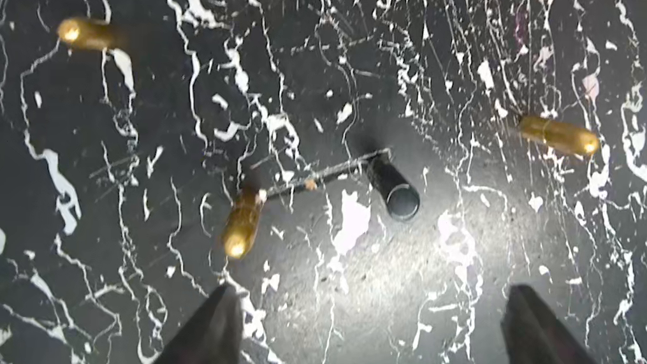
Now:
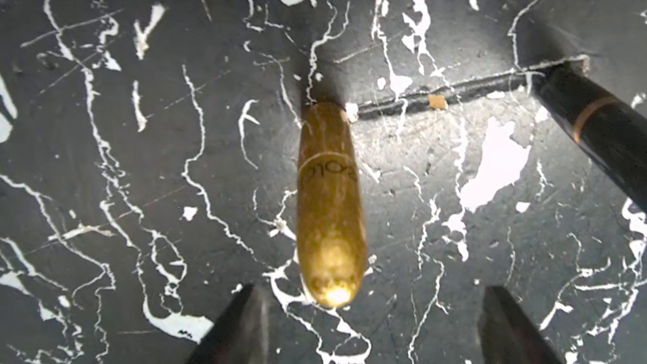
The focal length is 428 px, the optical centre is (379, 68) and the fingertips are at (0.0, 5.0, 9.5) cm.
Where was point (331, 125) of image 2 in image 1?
[247, 200]
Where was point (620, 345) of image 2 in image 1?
[478, 359]
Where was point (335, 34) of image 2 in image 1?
[250, 152]
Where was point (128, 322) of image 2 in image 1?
[127, 363]
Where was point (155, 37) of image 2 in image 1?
[157, 164]
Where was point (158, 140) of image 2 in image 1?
[155, 224]
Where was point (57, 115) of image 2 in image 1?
[102, 214]
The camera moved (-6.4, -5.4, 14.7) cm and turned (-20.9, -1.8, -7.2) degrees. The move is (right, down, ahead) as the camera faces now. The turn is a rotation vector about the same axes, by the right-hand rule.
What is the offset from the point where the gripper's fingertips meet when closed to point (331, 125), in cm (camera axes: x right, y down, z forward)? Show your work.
Same point in image 1: (247, 200)
Lens distortion: small, but non-square pixels can throw off triangulation
Depth by eye ≈ 14.5 cm
Right of the camera = (x - centre x) × depth / focal length = (331 - 379) × 14.5 / 428 = -1.6 cm
Down from the camera = (y - centre y) × depth / focal length = (125 - 68) × 14.5 / 428 = 1.9 cm
From the fingertips = (right, down, depth) - fingertips = (-1.6, 1.9, 14.5) - (0.0, 5.0, 9.5) = (-1.6, -3.1, 5.0) cm
Between the fingers? no
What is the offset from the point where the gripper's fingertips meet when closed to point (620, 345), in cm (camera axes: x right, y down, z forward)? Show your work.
Same point in image 1: (478, 359)
Lens distortion: small
With the camera's turn undone = (478, 359) rotated by (20.9, 1.8, 7.2) degrees = (453, 179)
Shift in x = 453 - 620 = -167 px
Pixels from centre = 453 - 379 = 74 px
Depth = (focal length × move right - pixels from centre × move ahead) / shift = (428 × (-6.4) - 74 × 14.7) / (-167) = (-2739.2 - 1087.8) / (-167) = -3827 / (-167) = 22.9 cm
Right of the camera ≈ 13.0 cm
Down from the camera ≈ 13.9 cm
From the fingertips = (right, down, depth) - fingertips = (13.0, 13.9, 22.9) - (0.0, 5.0, 9.5) = (13.0, 8.9, 13.4) cm
Between the fingers? no
